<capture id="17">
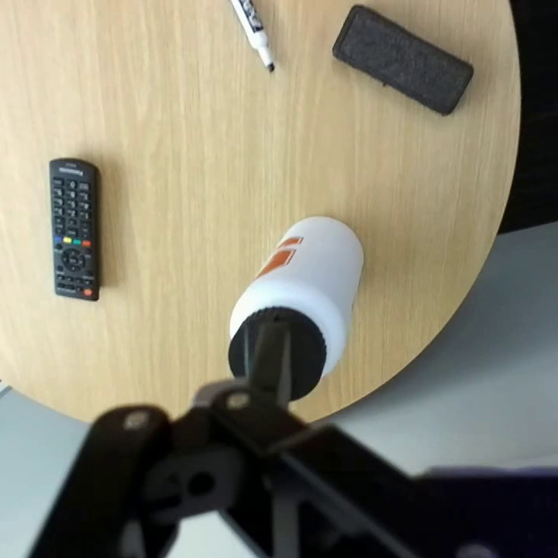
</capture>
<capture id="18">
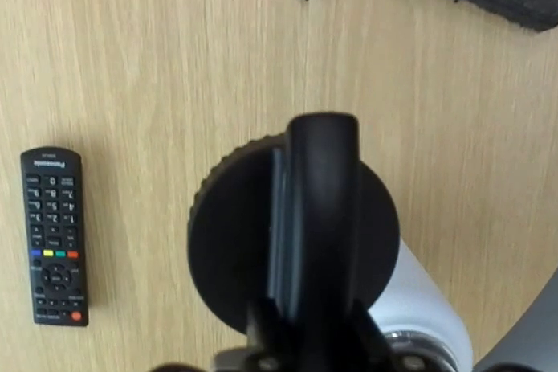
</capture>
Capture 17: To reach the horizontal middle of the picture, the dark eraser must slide left.
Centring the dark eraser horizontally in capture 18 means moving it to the left.
